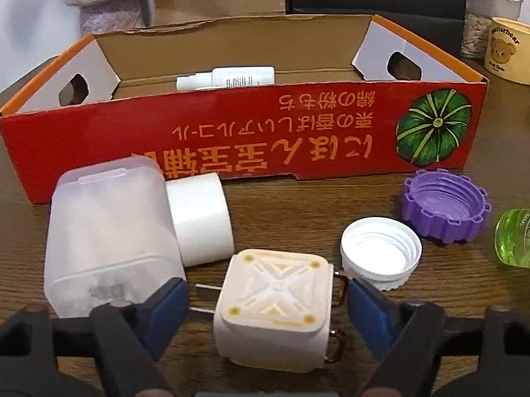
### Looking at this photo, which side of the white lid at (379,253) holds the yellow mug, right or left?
right

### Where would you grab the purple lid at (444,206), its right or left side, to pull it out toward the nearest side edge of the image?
right

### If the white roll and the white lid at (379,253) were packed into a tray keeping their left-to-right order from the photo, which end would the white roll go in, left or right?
left

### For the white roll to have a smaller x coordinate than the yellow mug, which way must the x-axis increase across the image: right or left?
right

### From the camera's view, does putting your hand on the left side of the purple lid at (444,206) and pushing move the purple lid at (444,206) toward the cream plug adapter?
no

